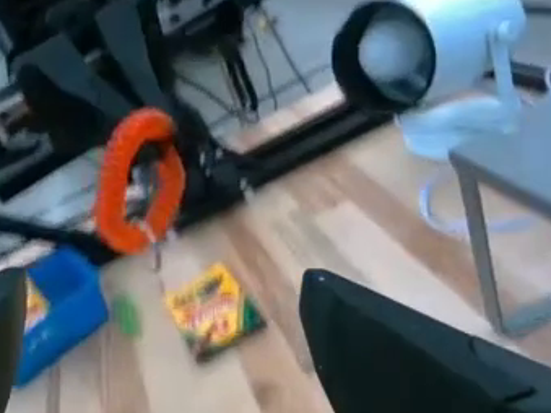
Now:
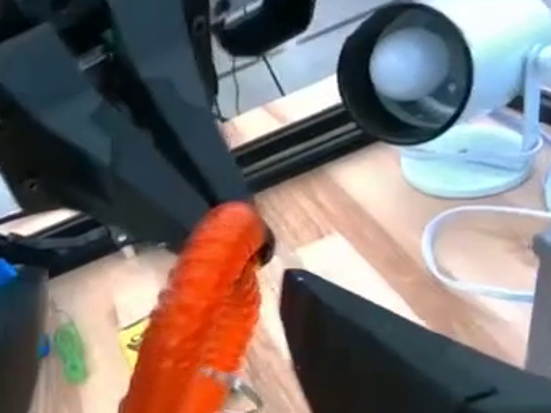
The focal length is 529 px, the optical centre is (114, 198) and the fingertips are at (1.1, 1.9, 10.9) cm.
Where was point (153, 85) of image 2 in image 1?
[122, 63]
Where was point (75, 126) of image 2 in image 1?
[78, 87]
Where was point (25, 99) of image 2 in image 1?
[50, 74]
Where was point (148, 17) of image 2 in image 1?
[119, 26]
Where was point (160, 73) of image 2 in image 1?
[125, 57]
